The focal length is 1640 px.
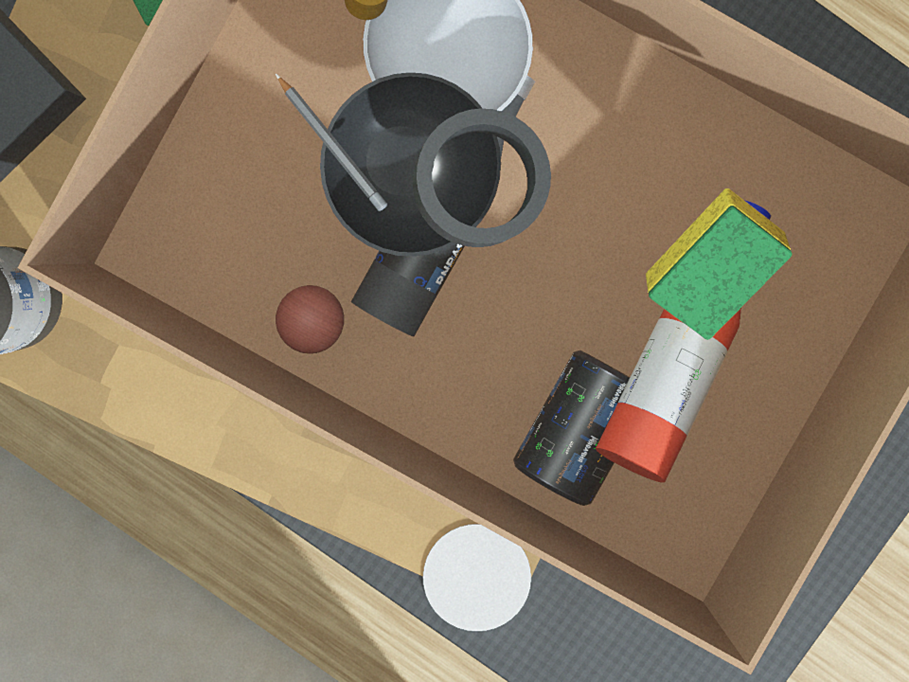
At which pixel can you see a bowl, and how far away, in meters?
[389,156], 1.293 meters

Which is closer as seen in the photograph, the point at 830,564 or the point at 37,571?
the point at 830,564

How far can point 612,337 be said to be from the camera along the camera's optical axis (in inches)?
54.54

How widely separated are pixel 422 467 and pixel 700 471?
26.6 centimetres

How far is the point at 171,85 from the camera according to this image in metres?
1.304

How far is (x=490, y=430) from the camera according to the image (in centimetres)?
139.0

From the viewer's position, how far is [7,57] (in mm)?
1304

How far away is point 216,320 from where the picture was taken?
1.385m

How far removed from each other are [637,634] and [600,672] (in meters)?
0.045

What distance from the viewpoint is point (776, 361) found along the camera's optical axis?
1386mm

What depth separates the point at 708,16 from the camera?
1.166 metres

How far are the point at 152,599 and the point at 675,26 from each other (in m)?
1.093

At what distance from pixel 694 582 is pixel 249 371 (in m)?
0.428

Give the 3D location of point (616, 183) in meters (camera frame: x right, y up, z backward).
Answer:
(0.136, 0.132, -1.378)

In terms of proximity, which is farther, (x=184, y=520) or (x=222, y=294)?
(x=184, y=520)

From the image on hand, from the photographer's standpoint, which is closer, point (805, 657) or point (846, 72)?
point (846, 72)

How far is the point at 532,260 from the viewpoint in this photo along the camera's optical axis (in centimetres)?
138.2

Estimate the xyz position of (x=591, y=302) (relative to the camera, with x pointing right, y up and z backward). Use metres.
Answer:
(0.115, 0.032, -1.384)

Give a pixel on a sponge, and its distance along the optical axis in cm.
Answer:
[718,264], 121.3 cm
